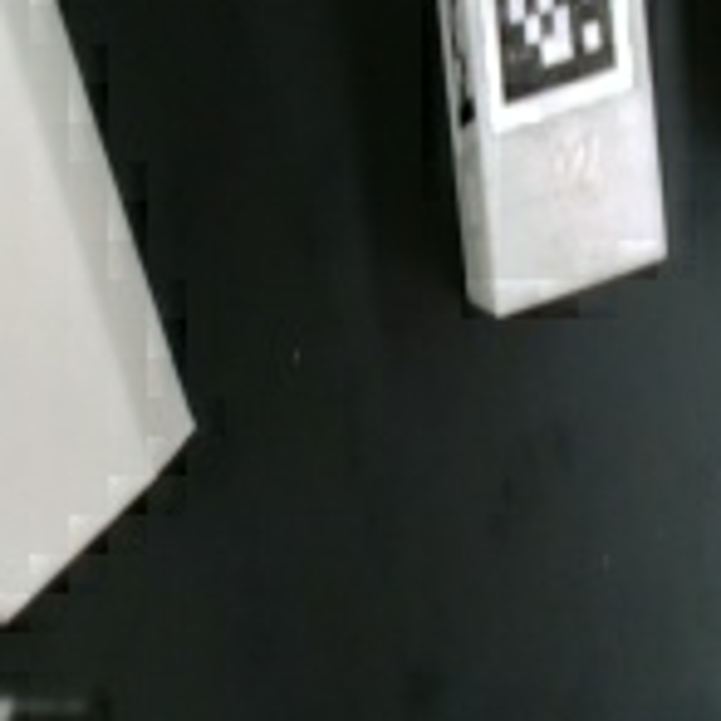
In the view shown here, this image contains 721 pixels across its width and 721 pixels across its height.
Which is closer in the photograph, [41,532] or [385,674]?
[41,532]

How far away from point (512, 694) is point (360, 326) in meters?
0.056

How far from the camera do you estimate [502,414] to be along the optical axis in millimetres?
165

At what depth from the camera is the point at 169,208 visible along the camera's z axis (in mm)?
164

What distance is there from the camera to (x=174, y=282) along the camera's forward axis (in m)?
0.165

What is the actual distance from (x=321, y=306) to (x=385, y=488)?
0.026 meters

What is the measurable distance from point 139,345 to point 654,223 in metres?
0.096

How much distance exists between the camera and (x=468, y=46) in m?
0.139

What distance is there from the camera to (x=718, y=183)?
0.162 m

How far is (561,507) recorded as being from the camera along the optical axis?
166mm

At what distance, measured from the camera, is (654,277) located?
163mm

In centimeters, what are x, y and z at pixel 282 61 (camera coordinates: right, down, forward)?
(-1.6, -3.5, 16.2)

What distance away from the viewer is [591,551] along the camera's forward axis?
166 millimetres

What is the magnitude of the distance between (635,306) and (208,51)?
0.095 metres

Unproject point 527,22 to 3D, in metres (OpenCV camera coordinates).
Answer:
(0.029, -0.033, 0.135)

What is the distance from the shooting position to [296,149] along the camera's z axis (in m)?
0.163

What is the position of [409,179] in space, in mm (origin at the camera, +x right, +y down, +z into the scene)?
(10, -22, 163)

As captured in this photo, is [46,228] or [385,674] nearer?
[46,228]

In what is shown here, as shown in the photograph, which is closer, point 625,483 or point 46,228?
point 46,228

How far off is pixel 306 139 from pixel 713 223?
0.087 m

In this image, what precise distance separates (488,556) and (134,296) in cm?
7.9
